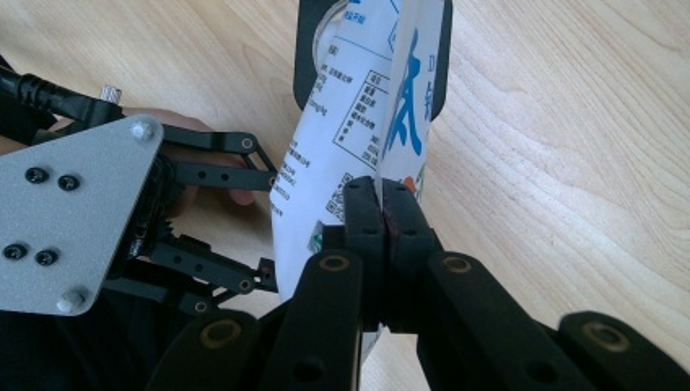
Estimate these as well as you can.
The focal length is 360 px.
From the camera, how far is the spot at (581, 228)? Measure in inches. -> Approximately 9.8 in.
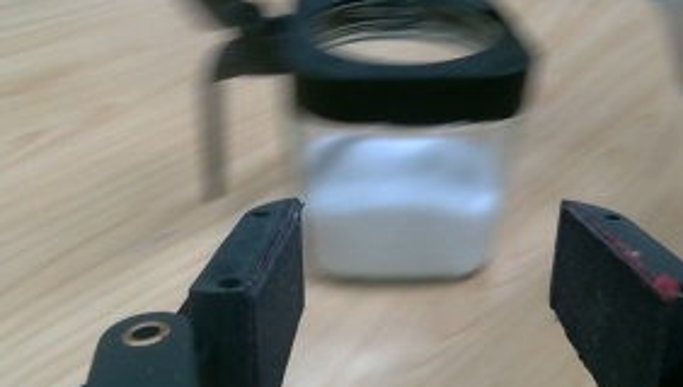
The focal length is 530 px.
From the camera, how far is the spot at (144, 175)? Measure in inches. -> Approximately 9.7 in.
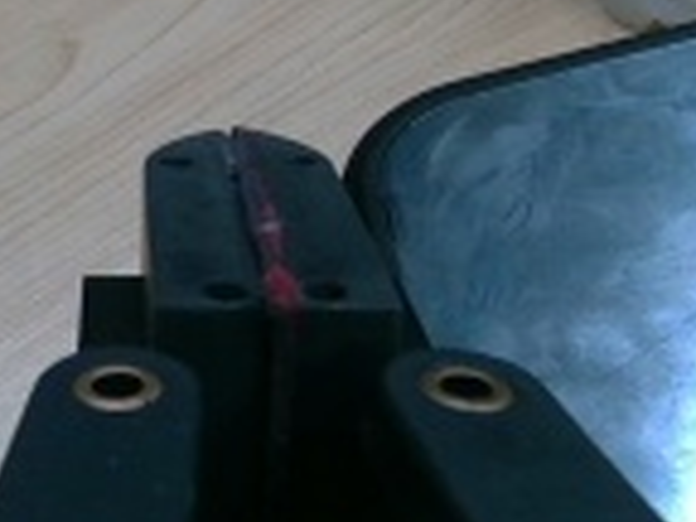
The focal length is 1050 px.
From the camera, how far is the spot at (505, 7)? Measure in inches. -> Approximately 12.8 in.
